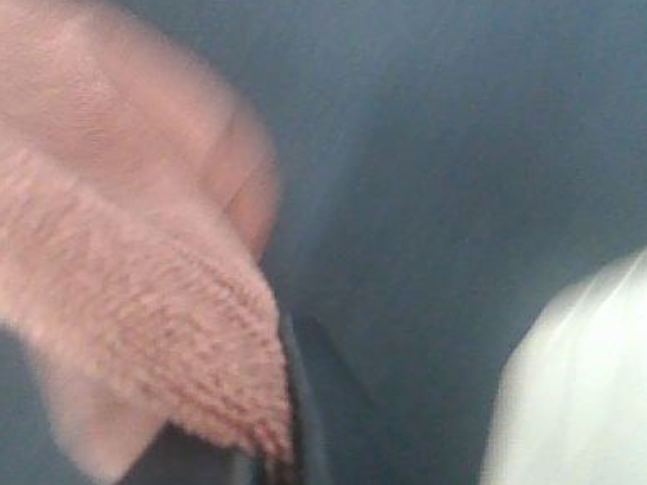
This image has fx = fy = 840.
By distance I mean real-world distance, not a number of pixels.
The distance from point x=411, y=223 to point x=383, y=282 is 2.3 centimeters.
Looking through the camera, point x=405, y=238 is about 30.1 centimeters away.
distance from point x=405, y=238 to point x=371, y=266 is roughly 1.6 centimeters
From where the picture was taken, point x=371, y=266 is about 29.7 centimeters away.
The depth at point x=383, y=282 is 29.8 centimeters.
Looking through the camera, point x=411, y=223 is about 30.2 centimeters away.
